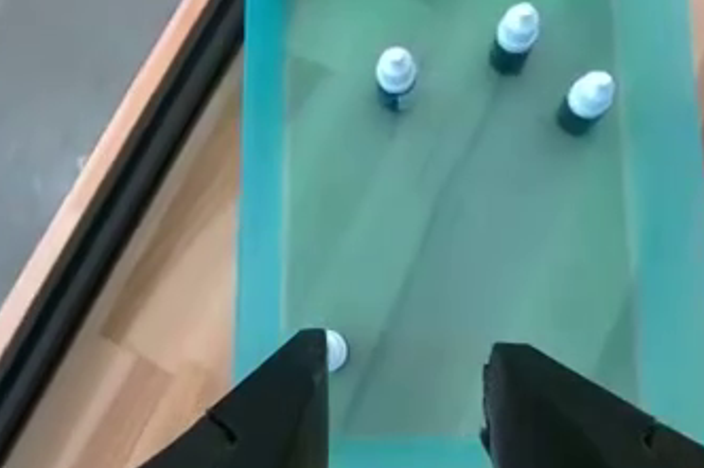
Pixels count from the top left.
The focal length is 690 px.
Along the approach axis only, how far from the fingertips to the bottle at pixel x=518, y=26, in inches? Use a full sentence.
Looking down the gripper's axis, the fingertips are behind the bottle at pixel x=518, y=26 by 9.0 in.
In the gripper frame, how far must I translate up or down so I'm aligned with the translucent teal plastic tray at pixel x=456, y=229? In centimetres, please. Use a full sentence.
The gripper's vertical error to the translucent teal plastic tray at pixel x=456, y=229, expressed in its own frame, is 5.3 cm down.
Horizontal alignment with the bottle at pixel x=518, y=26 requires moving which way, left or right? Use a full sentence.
With respect to the fingers, the bottle at pixel x=518, y=26 is located on the right.
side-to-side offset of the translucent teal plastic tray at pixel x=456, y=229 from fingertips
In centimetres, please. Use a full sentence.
Relative to the jaws, the side-to-side position of the translucent teal plastic tray at pixel x=456, y=229 is 4.1 cm to the right.
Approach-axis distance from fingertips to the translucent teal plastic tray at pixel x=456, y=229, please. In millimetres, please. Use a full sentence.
The axial distance from the jaws to the translucent teal plastic tray at pixel x=456, y=229 is 223 mm.
